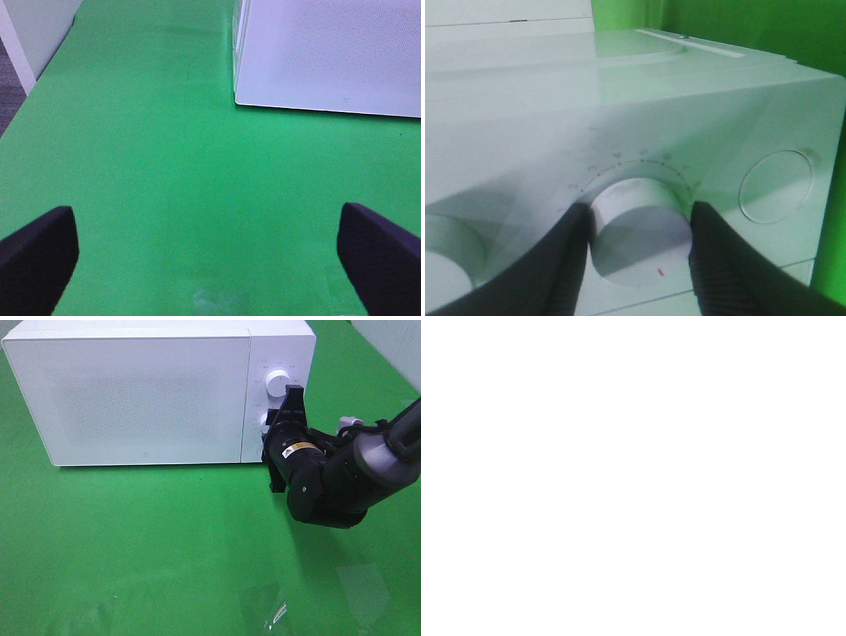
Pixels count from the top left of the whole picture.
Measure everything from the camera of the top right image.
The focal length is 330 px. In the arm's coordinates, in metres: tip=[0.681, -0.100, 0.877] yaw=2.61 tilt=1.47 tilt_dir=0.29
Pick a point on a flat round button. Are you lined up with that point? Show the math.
Flat round button: pixel (777, 187)
Where the gripper would land, going straight down: (636, 231)
Error right in the picture ≈ -0.009 m (measured in the arm's xy plane; from this camera angle, the point appears right of the landing spot)
Error up in the picture ≈ -0.004 m
Picture right, in the arm's axes = (cos(yaw), sin(yaw)) = (cos(2.61), sin(2.61)) = (-0.862, 0.507)
Picture up, in the arm's axes = (-sin(yaw), cos(yaw)) = (-0.507, -0.862)
Move = error right × picture right + error up × picture up = -0.009 × (-0.862, 0.507) + (-0.004) × (-0.507, -0.862) = (0.010, -0.001) m
New position = tip + move = (0.681, -0.100) + (0.010, -0.001) = (0.691, -0.101) m
Length of the move = √(0.010² + (-0.001)²) = 0.010 m
Lined up (within 0.02 m)? 0.010 < 0.02, so yes
